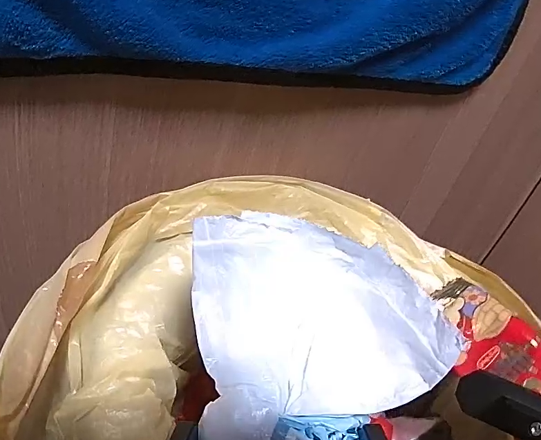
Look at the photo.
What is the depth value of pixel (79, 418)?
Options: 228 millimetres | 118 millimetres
118 millimetres
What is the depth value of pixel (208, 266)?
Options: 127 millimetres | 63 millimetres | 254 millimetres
127 millimetres
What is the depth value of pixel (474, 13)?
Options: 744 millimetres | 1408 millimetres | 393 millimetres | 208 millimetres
208 millimetres
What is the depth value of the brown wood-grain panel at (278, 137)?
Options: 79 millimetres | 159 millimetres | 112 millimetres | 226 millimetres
226 millimetres
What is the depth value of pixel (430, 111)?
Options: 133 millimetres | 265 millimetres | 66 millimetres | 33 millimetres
265 millimetres
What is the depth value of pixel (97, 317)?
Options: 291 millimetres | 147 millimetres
147 millimetres
